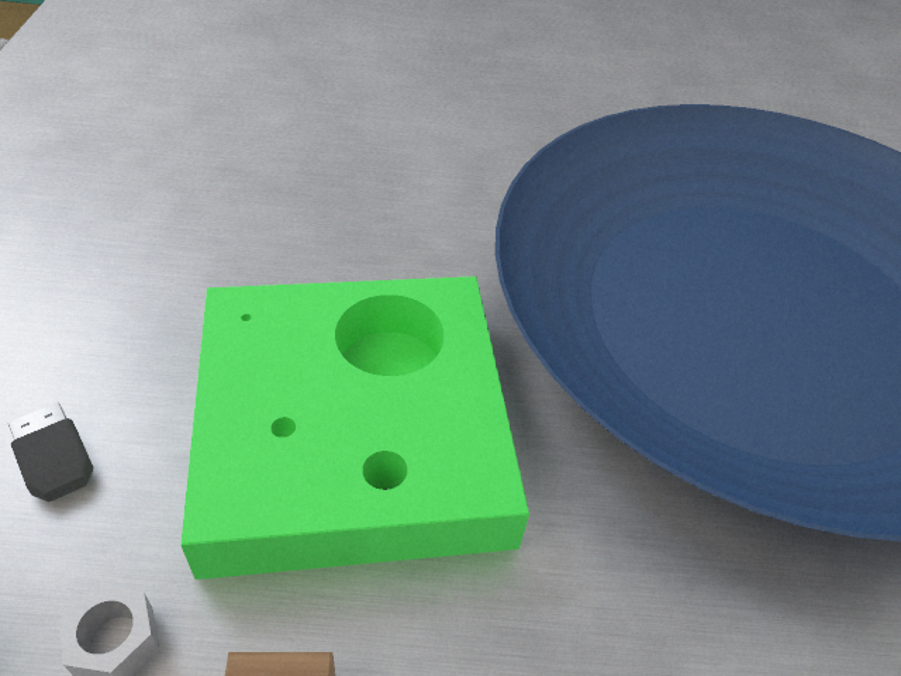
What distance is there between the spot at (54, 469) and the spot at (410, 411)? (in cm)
13.1 centimeters

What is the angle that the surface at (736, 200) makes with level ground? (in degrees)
25°

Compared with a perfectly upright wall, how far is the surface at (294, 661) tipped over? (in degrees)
87°

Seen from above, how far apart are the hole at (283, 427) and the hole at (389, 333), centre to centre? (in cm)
6.0 centimeters

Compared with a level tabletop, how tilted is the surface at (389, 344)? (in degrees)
0°

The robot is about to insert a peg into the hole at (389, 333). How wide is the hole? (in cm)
4.4 centimeters

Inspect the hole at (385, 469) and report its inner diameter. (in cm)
1.6 centimeters

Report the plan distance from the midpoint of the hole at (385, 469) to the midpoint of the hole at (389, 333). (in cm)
6.4 centimeters

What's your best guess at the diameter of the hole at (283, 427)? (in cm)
0.9 centimeters

